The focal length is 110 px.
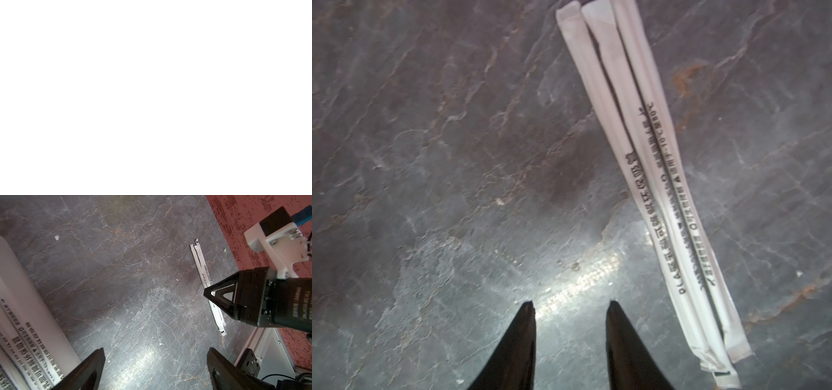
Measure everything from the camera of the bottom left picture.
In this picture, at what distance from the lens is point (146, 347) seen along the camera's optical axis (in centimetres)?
20.5

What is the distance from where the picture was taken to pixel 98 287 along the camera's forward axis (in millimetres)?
187

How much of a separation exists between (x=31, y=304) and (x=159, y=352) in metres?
0.208

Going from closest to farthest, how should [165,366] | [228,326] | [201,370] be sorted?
1. [165,366]
2. [201,370]
3. [228,326]

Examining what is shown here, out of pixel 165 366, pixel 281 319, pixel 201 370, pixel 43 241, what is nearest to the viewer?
pixel 281 319

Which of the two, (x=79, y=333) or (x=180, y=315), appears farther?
(x=180, y=315)

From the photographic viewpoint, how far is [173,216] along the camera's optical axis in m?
0.293

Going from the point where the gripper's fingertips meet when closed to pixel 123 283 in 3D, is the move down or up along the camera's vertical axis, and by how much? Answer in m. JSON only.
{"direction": "up", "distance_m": 0.065}

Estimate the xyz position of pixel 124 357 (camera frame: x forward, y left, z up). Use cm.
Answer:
(18.6, 5.1, -10.5)

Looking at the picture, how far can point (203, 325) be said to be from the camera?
0.276 metres

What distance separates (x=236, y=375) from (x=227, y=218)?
20.05 inches

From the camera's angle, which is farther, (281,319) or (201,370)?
(201,370)

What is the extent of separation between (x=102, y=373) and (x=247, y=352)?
38.6cm

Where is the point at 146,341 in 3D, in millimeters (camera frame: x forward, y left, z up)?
(207, 16, -88)

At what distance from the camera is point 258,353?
34.7 cm

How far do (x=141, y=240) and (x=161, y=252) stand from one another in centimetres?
5.1

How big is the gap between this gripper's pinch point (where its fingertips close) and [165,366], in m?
0.149

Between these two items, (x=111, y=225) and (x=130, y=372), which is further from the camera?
(x=111, y=225)

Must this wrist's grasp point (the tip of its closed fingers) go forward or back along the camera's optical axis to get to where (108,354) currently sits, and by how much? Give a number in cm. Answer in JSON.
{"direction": "forward", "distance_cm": 8.2}

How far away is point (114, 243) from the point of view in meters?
0.212

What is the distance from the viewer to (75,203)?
193mm

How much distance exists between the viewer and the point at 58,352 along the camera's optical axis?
0.144m

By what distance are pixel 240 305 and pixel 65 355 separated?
24.2 centimetres

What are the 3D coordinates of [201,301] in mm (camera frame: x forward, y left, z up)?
(285, -121, -24)

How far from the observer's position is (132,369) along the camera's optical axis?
189 mm

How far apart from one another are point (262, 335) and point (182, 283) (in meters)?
0.365

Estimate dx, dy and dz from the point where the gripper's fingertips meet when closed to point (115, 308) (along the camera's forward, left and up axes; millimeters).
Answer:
(97, 69, 22)
